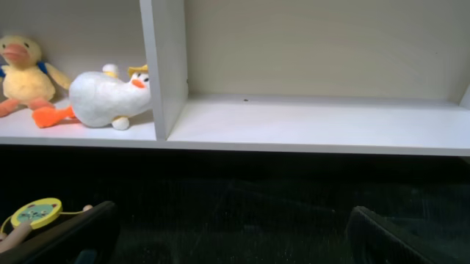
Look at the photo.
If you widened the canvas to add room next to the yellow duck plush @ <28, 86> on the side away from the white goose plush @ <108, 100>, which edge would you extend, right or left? Left
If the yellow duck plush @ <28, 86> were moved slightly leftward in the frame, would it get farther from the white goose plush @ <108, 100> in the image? Yes
